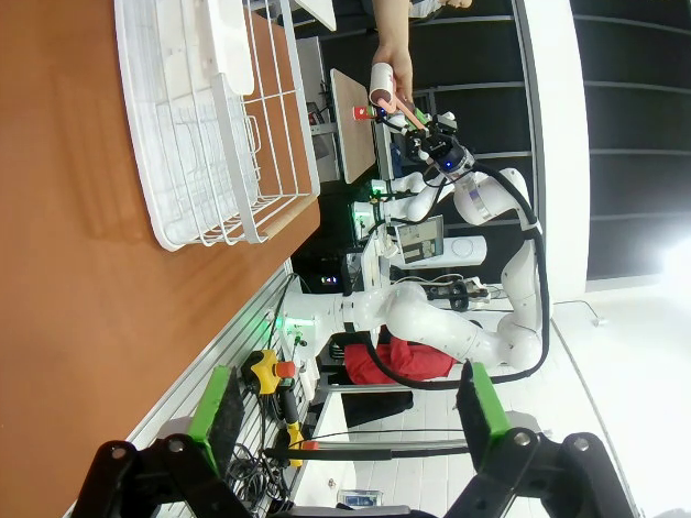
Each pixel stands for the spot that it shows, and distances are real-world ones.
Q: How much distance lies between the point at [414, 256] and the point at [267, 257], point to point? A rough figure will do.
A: 319 centimeters.
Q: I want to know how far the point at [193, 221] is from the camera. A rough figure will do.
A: 55 centimeters.
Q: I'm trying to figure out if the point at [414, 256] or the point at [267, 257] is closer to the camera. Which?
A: The point at [267, 257].
